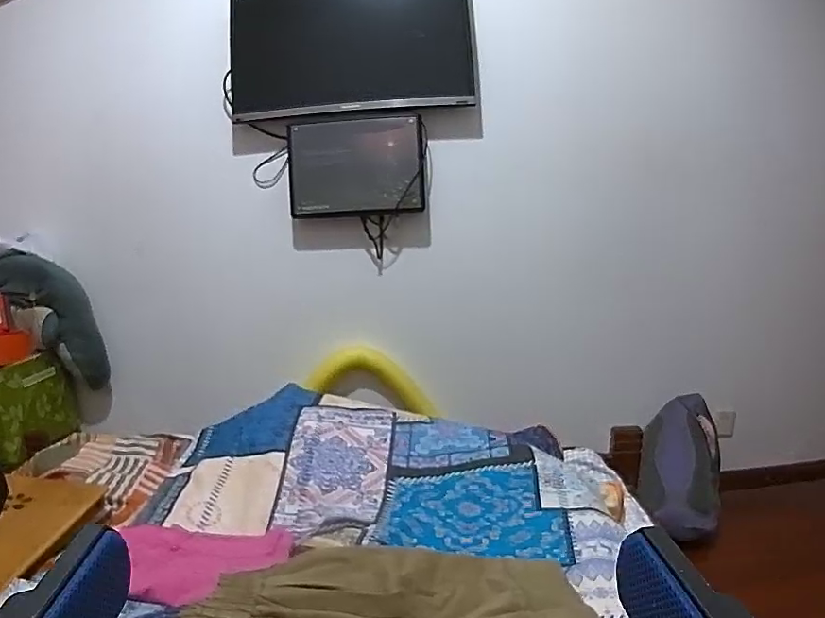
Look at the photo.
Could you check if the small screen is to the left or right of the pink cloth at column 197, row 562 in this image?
right

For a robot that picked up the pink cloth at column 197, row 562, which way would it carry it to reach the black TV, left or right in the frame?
right

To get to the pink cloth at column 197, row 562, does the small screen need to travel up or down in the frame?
down

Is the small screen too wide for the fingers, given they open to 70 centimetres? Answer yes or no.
no

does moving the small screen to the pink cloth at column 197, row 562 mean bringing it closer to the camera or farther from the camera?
closer

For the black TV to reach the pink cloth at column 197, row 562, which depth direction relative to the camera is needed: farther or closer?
closer

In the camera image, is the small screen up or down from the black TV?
down

